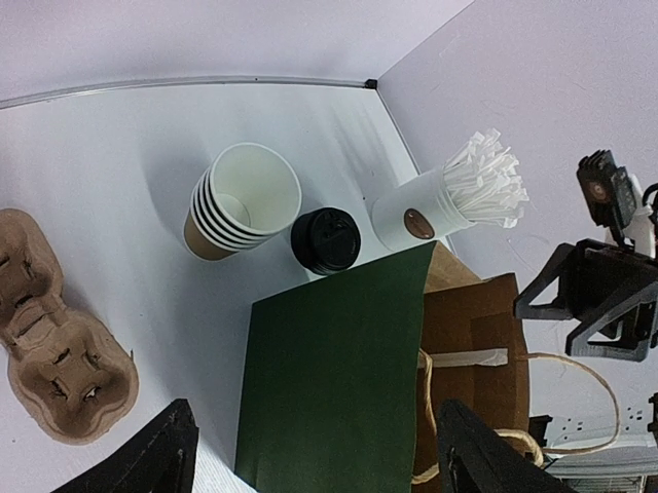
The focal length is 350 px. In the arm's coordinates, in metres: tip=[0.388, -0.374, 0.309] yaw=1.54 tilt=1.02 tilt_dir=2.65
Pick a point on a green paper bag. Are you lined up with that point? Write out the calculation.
Green paper bag: at (327, 411)
Where the gripper would land if lowered vertically: (151, 386)
Gap right in the picture ~ 0.086 m
Gap up in the picture ~ -0.006 m
Picture right, in the arm's axes = (cos(yaw), sin(yaw)) = (cos(1.54), sin(1.54)) = (0.031, 1.000)
Picture up, in the arm's axes = (-sin(yaw), cos(yaw)) = (-1.000, 0.031)
Move = gap right * picture right + gap up * picture up = 0.086 * (0.031, 1.000) + (-0.006) * (-1.000, 0.031) = (0.009, 0.086) m
Target = tip + move = (0.388, -0.374) + (0.009, 0.086) = (0.397, -0.288) m
Distance to move = sqrt(0.009**2 + 0.086**2) = 0.086 m
Lined up (within 0.02 m)? 0.086 >= 0.02, so no
